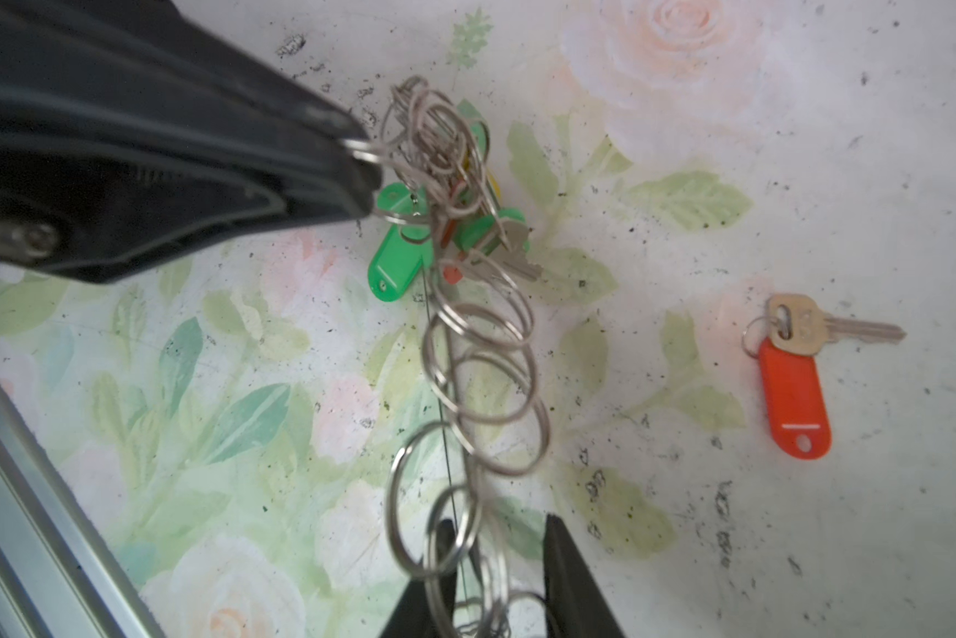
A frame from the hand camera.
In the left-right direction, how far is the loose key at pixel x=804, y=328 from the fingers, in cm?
13.2cm to the right to line up with the loose key at pixel x=804, y=328.
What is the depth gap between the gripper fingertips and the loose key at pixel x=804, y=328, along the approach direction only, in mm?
I'd say 78mm.
